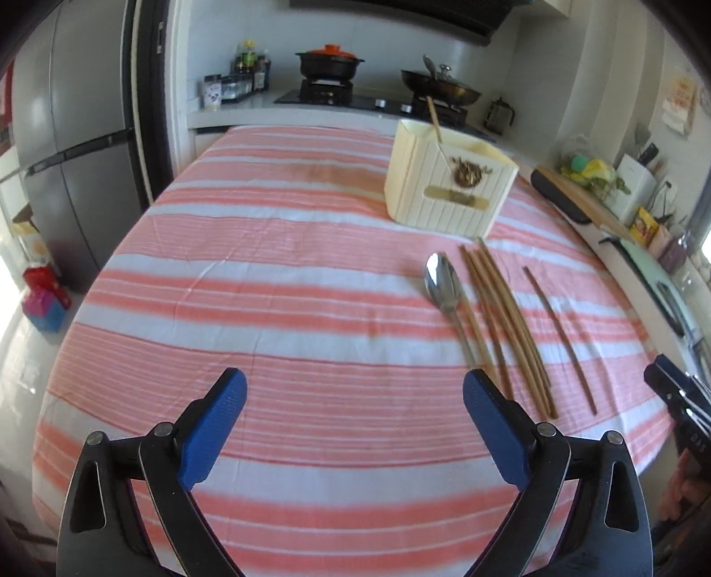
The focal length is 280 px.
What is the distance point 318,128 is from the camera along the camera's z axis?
65.9 cm

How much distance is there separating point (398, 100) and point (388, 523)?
1365 millimetres

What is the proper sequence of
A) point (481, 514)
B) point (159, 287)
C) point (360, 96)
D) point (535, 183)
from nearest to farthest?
point (481, 514), point (159, 287), point (535, 183), point (360, 96)

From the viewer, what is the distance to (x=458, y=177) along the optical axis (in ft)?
1.01

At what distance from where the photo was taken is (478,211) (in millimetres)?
344

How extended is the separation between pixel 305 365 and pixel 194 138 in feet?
2.64

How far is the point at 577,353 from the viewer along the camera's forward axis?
9.97 inches

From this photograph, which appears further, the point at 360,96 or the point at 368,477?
the point at 360,96

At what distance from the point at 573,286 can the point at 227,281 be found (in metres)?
0.49

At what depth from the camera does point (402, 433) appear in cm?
17.7

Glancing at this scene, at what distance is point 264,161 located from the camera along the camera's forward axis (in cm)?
45.4

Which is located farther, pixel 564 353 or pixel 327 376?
pixel 564 353

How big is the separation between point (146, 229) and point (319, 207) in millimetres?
243

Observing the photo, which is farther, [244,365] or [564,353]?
[564,353]

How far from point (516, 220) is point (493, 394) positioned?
0.47 meters

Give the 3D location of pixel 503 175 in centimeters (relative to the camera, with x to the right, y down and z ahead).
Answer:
(19.2, -14.8, 30.1)

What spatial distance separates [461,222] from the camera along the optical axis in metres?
0.36

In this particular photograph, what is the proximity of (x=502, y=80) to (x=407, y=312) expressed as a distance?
1.45 metres

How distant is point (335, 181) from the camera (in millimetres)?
423

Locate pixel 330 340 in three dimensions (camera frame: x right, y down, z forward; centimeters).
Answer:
(-2.1, 4.3, 22.5)

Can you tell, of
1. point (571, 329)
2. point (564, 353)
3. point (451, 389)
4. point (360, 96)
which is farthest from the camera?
point (360, 96)

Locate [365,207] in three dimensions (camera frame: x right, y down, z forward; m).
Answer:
(0.014, -0.116, 0.382)

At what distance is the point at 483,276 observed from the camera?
31.1 cm
